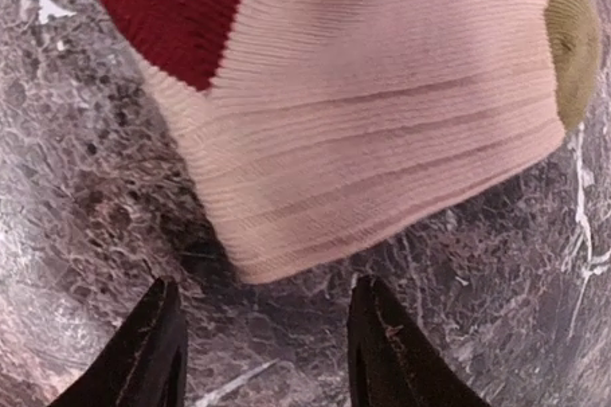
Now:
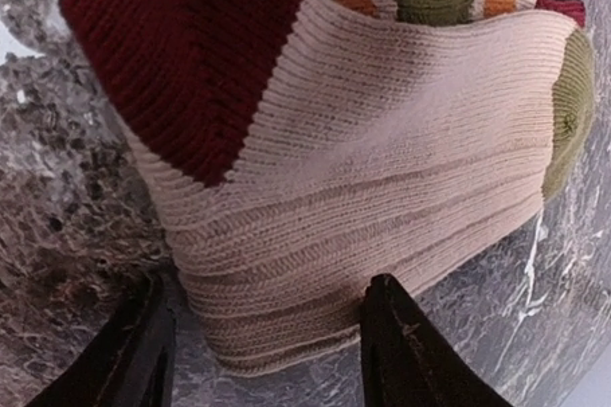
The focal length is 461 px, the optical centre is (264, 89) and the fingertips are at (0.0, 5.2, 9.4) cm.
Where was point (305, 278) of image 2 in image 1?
[303, 178]
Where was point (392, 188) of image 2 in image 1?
[380, 103]
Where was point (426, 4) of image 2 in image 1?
out of view
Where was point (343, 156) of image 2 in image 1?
[320, 69]
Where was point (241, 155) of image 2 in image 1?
[222, 64]
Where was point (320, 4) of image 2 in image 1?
out of view
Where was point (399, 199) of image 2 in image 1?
[389, 113]
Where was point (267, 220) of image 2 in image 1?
[257, 124]
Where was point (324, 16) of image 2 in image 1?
out of view
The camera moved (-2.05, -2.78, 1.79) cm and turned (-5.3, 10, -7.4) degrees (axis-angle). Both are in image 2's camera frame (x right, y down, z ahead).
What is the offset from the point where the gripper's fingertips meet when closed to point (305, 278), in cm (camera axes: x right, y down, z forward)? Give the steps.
In image 1: (303, 178)
Lens distortion: too large to triangulate
Depth ≈ 9.2 cm
Right of the camera ≈ 0.9 cm
Down from the camera ≈ 4.0 cm
Offset = (right, down, depth) − fingertips = (0.9, 4.0, 9.2) − (0.0, 5.2, 9.4) = (0.9, -1.2, -0.2) cm
Between the fingers? maybe
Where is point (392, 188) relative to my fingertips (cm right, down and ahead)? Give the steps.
In image 1: (380, 103)
Lens distortion: small
Corrected for the turn = (380, 103) rotated by (5.3, -10, 7.4) degrees = (297, 70)
Shift in y = 70 − 188 = -118 px
Pixels from centre = 70 − 89 = -19 px
Depth = (focal length × move down − pixels from centre × move ahead) ÷ shift = (461 × (-2.78) − (-19) × 1.79) ÷ (-118) = (-1281.58 − (-34.01)) ÷ (-118) = -1247.57 ÷ (-118) = 10.6 cm
Right of the camera ≈ 3.1 cm
Down from the camera ≈ 2.4 cm
Offset = (right, down, depth) − fingertips = (3.1, 2.4, 10.6) − (0.0, 5.2, 9.4) = (3.1, -2.8, 1.2) cm
Between the fingers? no
